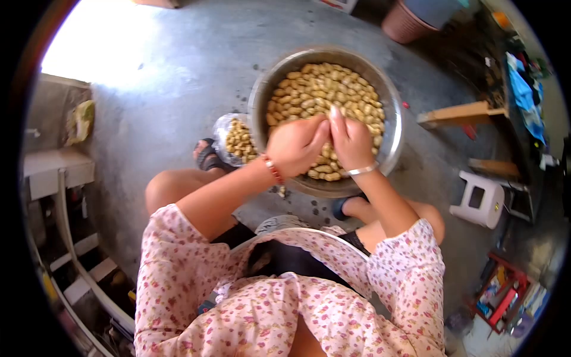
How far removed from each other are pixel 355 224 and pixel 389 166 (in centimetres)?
47.0

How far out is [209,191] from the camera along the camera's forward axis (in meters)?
0.248

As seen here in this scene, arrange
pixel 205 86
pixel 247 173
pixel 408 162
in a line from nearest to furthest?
pixel 247 173, pixel 205 86, pixel 408 162

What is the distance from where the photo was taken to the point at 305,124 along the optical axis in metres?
0.254

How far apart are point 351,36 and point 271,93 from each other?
0.680m

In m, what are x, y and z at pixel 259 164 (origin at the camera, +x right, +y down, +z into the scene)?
(-0.057, -0.021, 0.264)

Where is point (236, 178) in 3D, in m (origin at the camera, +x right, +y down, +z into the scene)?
(-0.091, 0.000, 0.258)

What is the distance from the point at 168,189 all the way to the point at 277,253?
25.8cm

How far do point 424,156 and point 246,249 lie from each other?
90.1 cm

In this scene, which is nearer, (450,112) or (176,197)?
(176,197)

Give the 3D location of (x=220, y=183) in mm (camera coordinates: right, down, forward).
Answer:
(-116, 7, 256)

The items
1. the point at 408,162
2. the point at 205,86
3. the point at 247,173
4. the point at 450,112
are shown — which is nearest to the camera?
the point at 247,173

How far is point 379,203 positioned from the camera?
27.4cm

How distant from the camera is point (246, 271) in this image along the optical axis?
1.169ft

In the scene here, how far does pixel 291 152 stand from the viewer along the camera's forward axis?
25.8 cm

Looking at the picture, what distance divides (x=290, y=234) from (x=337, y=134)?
0.227 metres

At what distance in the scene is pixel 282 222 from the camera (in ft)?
2.280

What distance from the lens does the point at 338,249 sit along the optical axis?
0.374m

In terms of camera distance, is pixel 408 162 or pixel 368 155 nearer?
pixel 368 155

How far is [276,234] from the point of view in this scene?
0.363 metres

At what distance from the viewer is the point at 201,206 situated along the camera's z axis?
0.246 metres

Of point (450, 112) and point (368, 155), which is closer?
point (368, 155)

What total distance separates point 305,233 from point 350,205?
37.6cm
